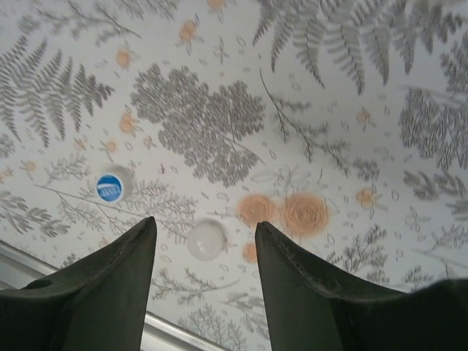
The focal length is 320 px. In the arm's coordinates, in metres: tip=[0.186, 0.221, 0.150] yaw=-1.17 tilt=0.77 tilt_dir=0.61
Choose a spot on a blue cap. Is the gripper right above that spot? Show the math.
Blue cap: at (109, 187)
Where the gripper would land: (237, 187)
Offset right in the image ≈ -0.114 m
Offset up in the image ≈ 0.000 m
Image right, in the arm's axes = (cos(yaw), sin(yaw)) = (cos(-1.17), sin(-1.17)) = (0.390, -0.921)
Image up, in the arm's axes = (-sin(yaw), cos(yaw)) = (0.921, 0.390)
Move = offset right × image right + offset up × image up = -0.114 × (0.390, -0.921) + 0.000 × (0.921, 0.390) = (-0.044, 0.105) m
Target = tip + move = (0.186, 0.221) + (-0.044, 0.105) = (0.142, 0.326) m
Length of the move = √((-0.044)² + 0.105²) = 0.114 m
Lined up (within 0.02 m)? 0.114 ≥ 0.02, so no
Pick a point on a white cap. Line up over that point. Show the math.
White cap: at (207, 239)
Where the gripper would land: (237, 187)
Offset right in the image ≈ -0.027 m
Offset up in the image ≈ -0.048 m
Image right, in the arm's axes = (cos(yaw), sin(yaw)) = (cos(-1.17), sin(-1.17)) = (0.390, -0.921)
Image up, in the arm's axes = (-sin(yaw), cos(yaw)) = (0.921, 0.390)
Move = offset right × image right + offset up × image up = -0.027 × (0.390, -0.921) + (-0.048) × (0.921, 0.390) = (-0.055, 0.006) m
Target = tip + move = (0.186, 0.221) + (-0.055, 0.006) = (0.131, 0.227) m
Length of the move = √((-0.055)² + 0.006²) = 0.055 m
Lined up before the move (within 0.02 m)? 0.055 ≥ 0.02, so no
